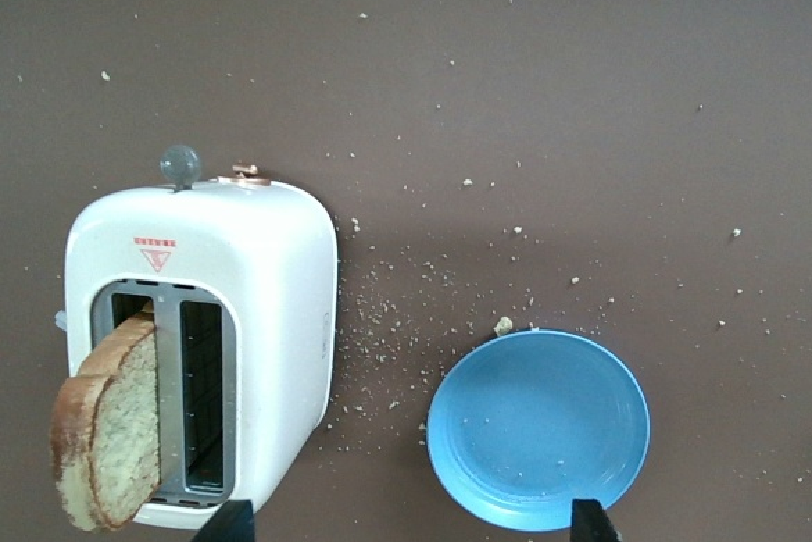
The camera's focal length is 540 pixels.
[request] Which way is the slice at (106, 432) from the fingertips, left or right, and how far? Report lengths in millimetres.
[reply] left by 168
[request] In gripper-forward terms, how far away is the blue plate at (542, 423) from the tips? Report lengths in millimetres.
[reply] 323
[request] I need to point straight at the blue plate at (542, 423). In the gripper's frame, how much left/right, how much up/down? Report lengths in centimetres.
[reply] right by 9.5 / down by 7.2
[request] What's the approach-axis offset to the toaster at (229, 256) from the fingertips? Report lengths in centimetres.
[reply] 14.5
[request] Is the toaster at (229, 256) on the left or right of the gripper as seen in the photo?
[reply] left
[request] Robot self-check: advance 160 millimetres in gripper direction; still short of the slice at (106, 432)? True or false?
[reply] False
